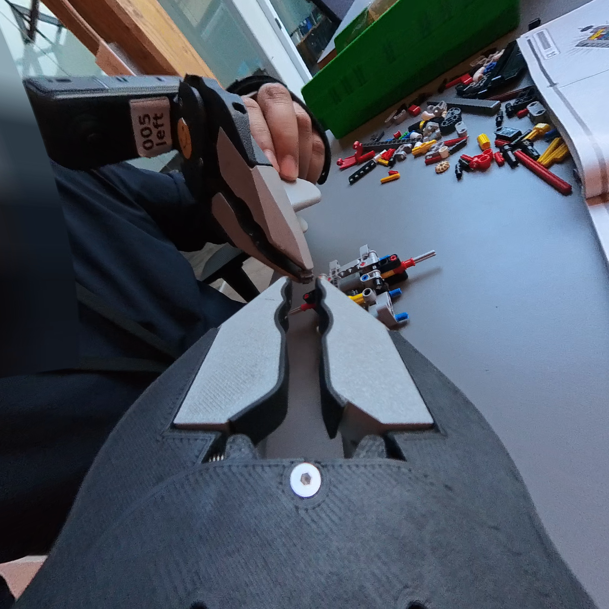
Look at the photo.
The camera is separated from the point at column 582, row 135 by 15.2 cm.
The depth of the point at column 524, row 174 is 19.1 cm.
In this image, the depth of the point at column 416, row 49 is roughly 34.1 cm.
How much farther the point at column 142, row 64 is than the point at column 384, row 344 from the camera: 63.3 cm.
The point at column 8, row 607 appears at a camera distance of 18.3 cm.
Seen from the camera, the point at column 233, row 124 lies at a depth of 14.4 cm.
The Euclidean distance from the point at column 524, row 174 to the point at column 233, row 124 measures 21.0 cm.
